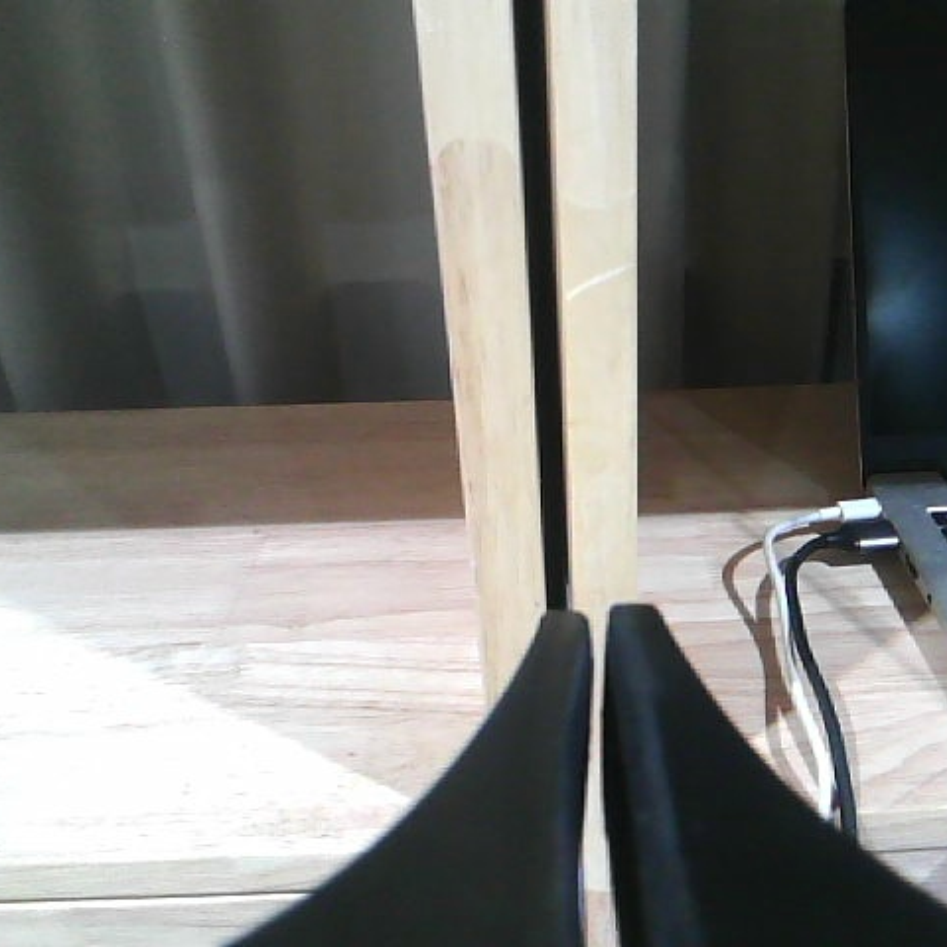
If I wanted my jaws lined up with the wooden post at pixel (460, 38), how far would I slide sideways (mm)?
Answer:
24 millimetres left
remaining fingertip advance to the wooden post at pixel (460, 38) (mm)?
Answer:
Approx. 91 millimetres
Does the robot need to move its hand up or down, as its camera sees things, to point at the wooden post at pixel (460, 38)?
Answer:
Up
